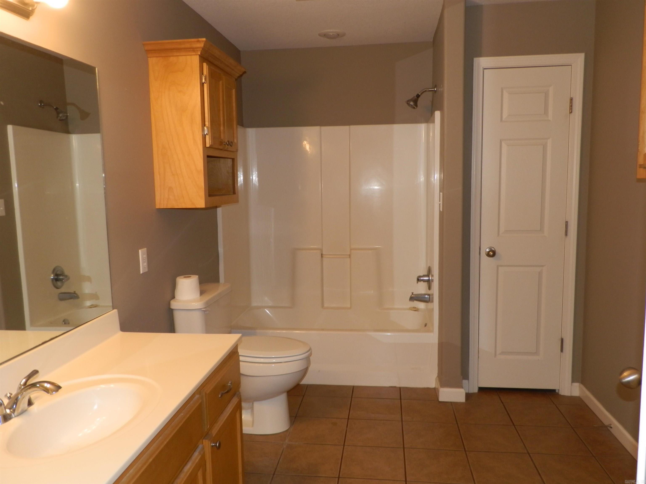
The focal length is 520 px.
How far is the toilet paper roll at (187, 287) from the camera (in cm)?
284.5
